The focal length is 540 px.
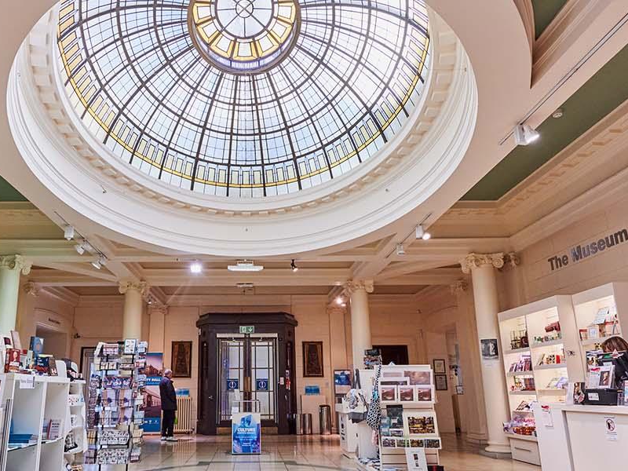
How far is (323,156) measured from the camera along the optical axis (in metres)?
10.9

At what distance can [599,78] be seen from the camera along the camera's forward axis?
616 cm

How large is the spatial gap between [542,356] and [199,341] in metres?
10.0

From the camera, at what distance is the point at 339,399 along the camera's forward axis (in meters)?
13.8

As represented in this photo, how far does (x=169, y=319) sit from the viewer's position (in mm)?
16555

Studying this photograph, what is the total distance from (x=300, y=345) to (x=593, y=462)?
12.4 meters

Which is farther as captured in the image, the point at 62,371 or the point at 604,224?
the point at 604,224

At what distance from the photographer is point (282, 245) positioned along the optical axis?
1043 cm

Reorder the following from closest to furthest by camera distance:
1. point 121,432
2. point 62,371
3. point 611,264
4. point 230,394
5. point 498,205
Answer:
point 62,371
point 121,432
point 611,264
point 498,205
point 230,394

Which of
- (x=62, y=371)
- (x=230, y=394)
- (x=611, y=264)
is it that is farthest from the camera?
(x=230, y=394)

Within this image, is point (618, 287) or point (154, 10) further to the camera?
point (154, 10)

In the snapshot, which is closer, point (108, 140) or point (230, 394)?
point (108, 140)

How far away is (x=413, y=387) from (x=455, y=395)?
9.74m

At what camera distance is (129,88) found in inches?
375

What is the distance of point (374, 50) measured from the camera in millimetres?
9393

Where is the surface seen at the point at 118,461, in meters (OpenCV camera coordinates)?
(-2.55, 2.95, 6.70)

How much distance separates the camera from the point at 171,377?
1557cm

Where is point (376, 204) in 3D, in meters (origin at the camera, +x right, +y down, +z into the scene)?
(1.02, -0.53, 9.29)

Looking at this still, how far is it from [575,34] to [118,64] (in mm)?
7287

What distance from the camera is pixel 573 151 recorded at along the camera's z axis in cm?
786

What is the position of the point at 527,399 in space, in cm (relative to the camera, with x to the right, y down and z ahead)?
(362, 282, 971)

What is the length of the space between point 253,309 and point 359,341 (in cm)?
500

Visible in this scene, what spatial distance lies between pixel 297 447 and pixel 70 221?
6.94 m
